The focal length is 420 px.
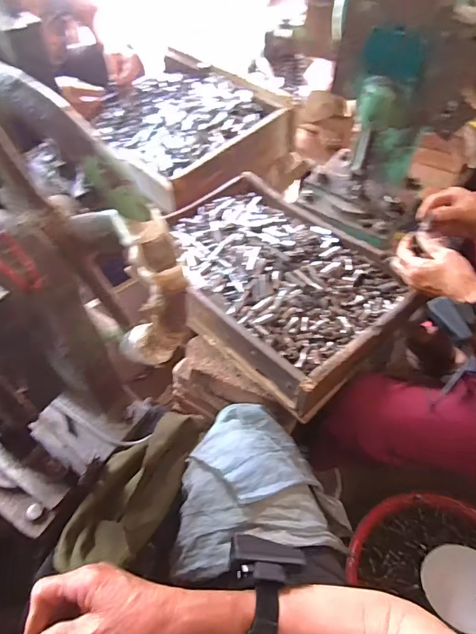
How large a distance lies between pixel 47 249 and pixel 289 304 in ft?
1.231

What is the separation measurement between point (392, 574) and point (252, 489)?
0.446 metres

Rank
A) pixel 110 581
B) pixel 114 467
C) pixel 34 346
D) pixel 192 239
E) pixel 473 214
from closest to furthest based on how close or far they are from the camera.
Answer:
pixel 110 581
pixel 34 346
pixel 114 467
pixel 473 214
pixel 192 239

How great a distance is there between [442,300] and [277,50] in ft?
4.633

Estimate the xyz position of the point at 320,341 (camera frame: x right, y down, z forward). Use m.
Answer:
(0.129, 0.041, 0.645)

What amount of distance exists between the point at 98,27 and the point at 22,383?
8.298 ft

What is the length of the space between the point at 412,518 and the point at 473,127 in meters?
1.050

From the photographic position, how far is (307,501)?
0.547m

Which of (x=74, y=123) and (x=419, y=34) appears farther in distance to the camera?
(x=419, y=34)

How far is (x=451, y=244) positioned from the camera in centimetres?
90.9

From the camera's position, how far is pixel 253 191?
0.889 m

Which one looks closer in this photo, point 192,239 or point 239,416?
point 239,416

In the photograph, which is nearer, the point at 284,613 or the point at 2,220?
the point at 284,613

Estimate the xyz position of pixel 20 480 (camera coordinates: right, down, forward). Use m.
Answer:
(-0.287, 0.218, 0.538)

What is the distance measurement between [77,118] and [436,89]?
587 mm

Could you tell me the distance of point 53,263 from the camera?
0.434m

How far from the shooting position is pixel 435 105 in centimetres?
71.0

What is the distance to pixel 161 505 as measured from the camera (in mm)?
536

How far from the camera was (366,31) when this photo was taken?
697mm

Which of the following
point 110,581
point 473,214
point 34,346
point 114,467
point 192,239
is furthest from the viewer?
point 192,239

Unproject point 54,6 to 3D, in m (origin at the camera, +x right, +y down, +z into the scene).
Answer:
(-0.505, -0.846, 1.229)

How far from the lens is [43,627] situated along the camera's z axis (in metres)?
0.323

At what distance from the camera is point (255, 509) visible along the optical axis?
0.508 m
